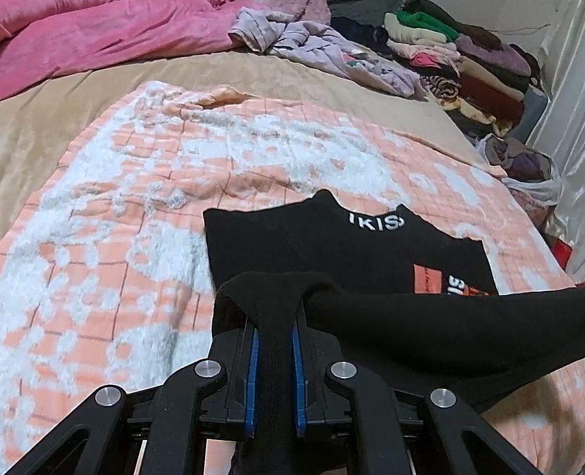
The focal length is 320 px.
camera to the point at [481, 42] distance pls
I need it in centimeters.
142.5 cm

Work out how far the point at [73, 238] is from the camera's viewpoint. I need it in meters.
0.264 m

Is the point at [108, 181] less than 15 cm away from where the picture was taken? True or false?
false

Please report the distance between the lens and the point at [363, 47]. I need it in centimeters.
151.1 cm

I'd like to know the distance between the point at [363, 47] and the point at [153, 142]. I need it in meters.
1.543 m

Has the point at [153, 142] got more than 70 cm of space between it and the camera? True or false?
false

